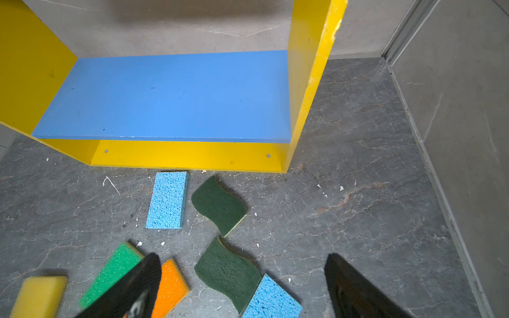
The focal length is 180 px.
<question>Say the light blue sponge @ 170,184 is blown leftward. Does it drift toward the edge or the middle of the image?</question>
<answer>the edge</answer>
<question>Cutting the print down the middle and keeping only the right piece, would you still have most of the light blue sponge @ 170,184?</question>
<answer>no</answer>
